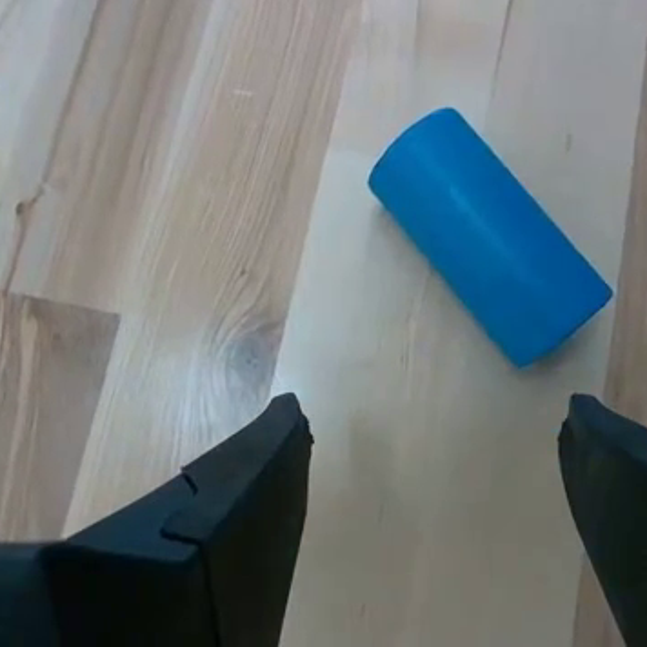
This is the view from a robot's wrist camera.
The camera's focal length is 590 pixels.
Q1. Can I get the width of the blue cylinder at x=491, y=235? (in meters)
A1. About 0.028 meters across.

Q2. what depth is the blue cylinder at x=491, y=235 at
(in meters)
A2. About 0.136 meters.

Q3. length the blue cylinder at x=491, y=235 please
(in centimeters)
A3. 6.1 centimeters, roughly.

